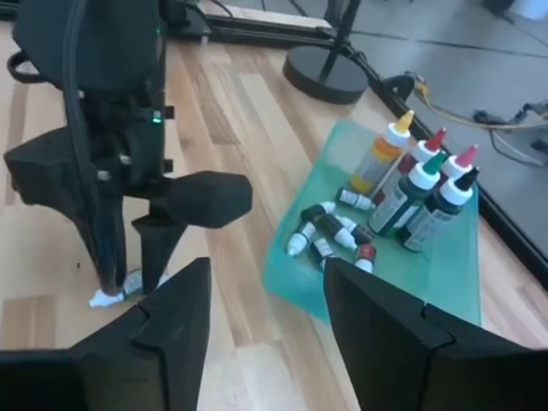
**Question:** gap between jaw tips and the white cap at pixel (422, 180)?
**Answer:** 331 mm

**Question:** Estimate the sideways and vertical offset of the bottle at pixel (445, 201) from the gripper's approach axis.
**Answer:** 210 mm to the right, 72 mm down

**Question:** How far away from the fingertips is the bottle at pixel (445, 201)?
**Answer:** 345 mm

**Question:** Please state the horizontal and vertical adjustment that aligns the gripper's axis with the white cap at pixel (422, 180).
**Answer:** 185 mm to the right, 52 mm down

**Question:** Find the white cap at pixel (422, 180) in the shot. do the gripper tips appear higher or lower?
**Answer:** lower

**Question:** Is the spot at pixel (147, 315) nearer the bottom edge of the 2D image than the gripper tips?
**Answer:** yes

